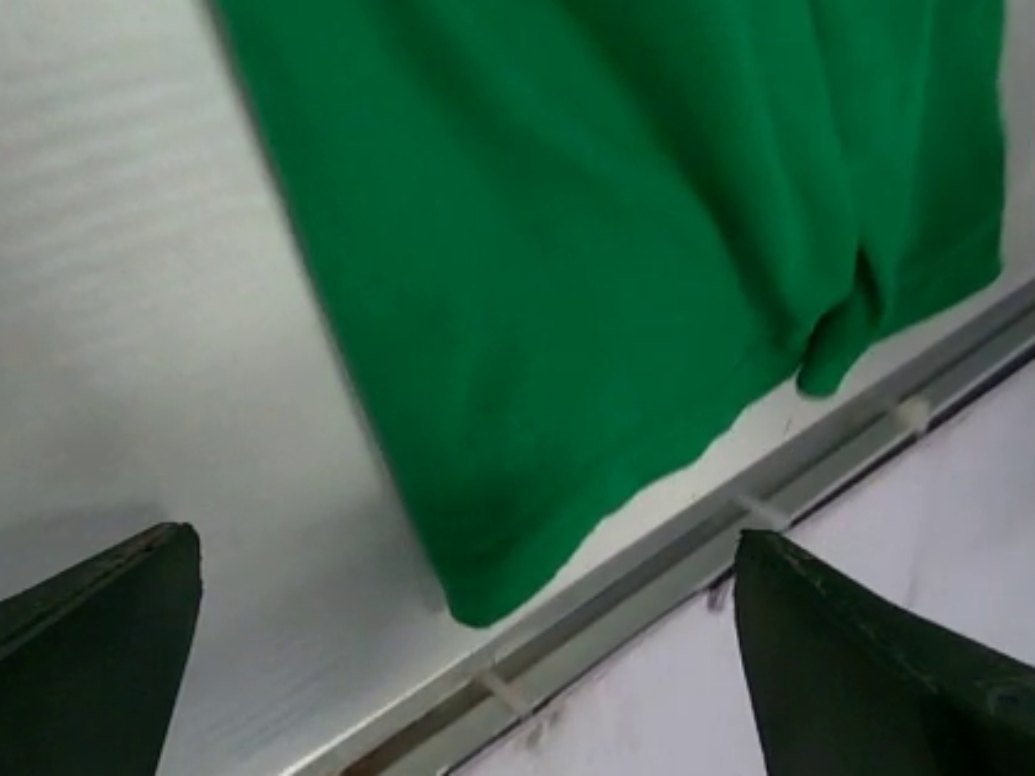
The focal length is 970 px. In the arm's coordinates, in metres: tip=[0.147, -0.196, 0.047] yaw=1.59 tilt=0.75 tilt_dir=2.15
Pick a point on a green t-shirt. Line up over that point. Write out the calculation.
Green t-shirt: pixel (632, 124)
Spot straight below the gripper: (343, 454)
Gap right in the picture: about 0.059 m
Gap up in the picture: about 0.052 m
Picture right, in the arm's axes = (cos(yaw), sin(yaw)) = (cos(1.59), sin(1.59)) = (-0.019, 1.000)
Picture up, in the arm's axes = (-sin(yaw), cos(yaw)) = (-1.000, -0.019)
Move = gap right * picture right + gap up * picture up = 0.059 * (-0.019, 1.000) + 0.052 * (-1.000, -0.019) = (-0.053, 0.058) m
New position = tip + move = (0.147, -0.196) + (-0.053, 0.058) = (0.094, -0.138) m
Length of the move = sqrt((-0.053)^2 + 0.058^2) = 0.079 m
Lined up before the move (within 0.02 m)? 0.079 >= 0.02, so no
